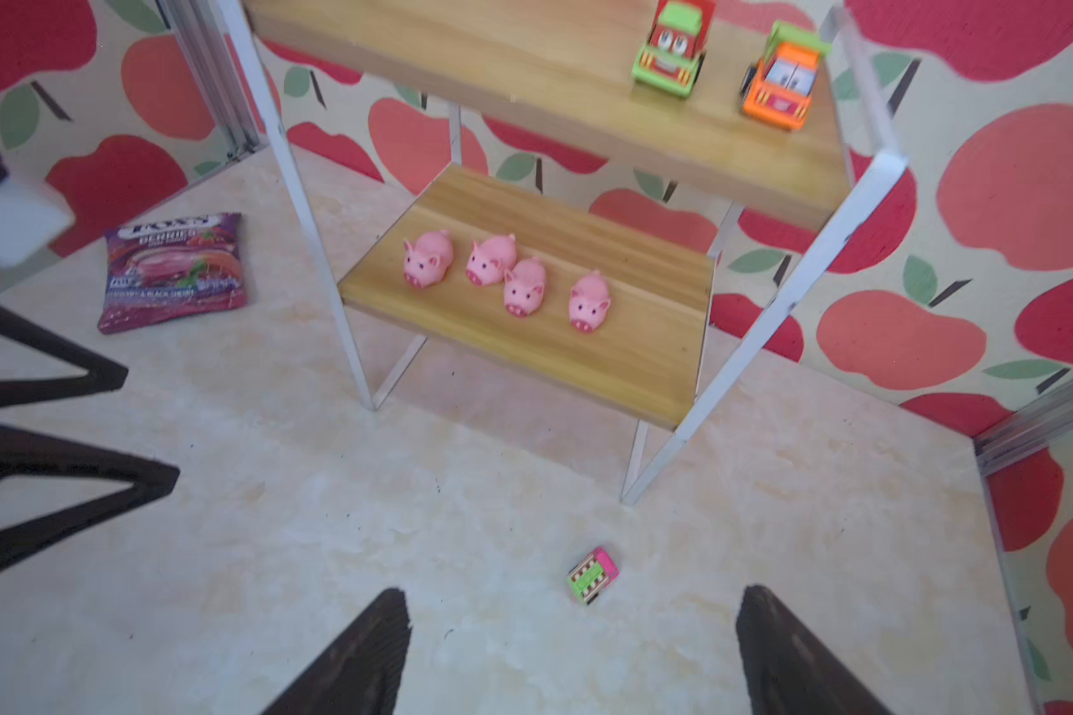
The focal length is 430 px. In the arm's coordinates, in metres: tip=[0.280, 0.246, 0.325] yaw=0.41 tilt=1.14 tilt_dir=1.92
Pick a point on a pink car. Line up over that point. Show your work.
Pink car: pixel (593, 575)
Where the gripper would land: (511, 691)
Offset right in the image ≈ 0.062 m
Offset up in the image ≈ 0.075 m
Image right, in the arm's axes = (cos(yaw), sin(yaw)) = (cos(0.41), sin(0.41)) = (0.917, 0.399)
Image up, in the arm's axes = (-sin(yaw), cos(yaw)) = (-0.399, 0.917)
Move = offset right × image right + offset up × image up = 0.062 × (0.917, 0.399) + 0.075 × (-0.399, 0.917) = (0.027, 0.094) m
Target = tip + move = (0.280, 0.246) + (0.027, 0.094) = (0.307, 0.340) m
Length of the move = √(0.027² + 0.094²) = 0.098 m
Lined up to begin with (within 0.02 m)? 0.098 ≥ 0.02, so no
